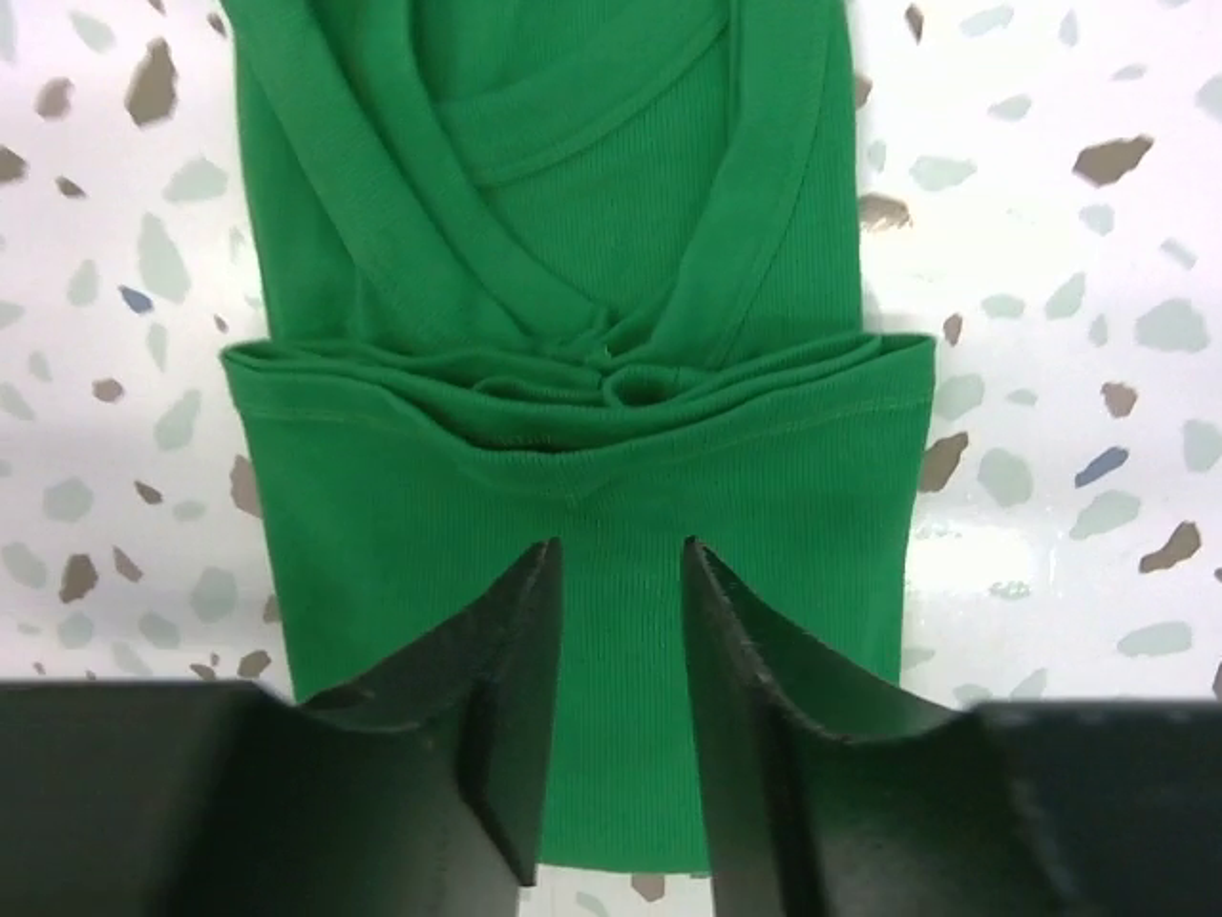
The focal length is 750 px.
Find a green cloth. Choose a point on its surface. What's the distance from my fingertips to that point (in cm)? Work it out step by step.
Where the fingertips would meet: pixel (619, 560), depth ≈ 14.9 cm
Green cloth: pixel (558, 228), depth ≈ 21.4 cm
Forward = object depth - fingertip depth = 21.4 - 14.9 = 6.5 cm
Right of the fingertips ≈ -1.8 cm
Down from the fingertips ≈ -8.7 cm
Total distance = √(forward² + right² + down²) = √(6.5² + (-1.8)² + (-8.7)²) = 11.0 cm
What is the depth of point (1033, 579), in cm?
22.6
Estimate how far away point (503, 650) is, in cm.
9.0
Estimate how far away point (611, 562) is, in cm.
21.5
